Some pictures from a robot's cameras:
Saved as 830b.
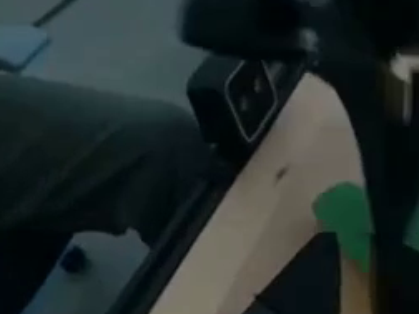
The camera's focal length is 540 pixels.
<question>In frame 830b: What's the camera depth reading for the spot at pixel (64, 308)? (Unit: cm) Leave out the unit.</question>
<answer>130.1</answer>
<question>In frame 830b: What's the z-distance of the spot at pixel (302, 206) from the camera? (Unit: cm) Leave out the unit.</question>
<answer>28.2</answer>
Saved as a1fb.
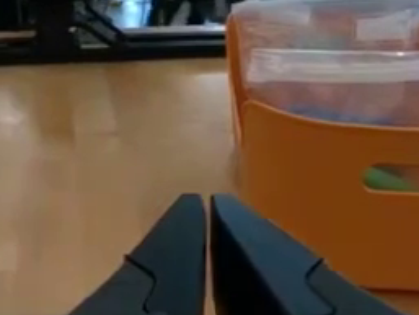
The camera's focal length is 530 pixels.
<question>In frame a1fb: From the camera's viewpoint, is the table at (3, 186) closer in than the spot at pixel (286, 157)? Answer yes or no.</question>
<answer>no</answer>
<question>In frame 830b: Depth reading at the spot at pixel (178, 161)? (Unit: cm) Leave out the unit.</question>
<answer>68.9</answer>
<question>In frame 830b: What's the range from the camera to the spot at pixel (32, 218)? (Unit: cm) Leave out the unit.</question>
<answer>73.0</answer>
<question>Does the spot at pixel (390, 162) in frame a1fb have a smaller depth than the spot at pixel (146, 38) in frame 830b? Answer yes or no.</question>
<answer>yes</answer>
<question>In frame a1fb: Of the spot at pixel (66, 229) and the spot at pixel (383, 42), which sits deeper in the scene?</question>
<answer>spot at pixel (383, 42)</answer>
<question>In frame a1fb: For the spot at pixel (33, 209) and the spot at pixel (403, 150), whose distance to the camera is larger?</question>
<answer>spot at pixel (33, 209)</answer>
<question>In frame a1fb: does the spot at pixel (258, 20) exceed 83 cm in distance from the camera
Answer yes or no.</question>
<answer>no</answer>
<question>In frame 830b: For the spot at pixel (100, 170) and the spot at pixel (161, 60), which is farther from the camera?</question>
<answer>spot at pixel (161, 60)</answer>
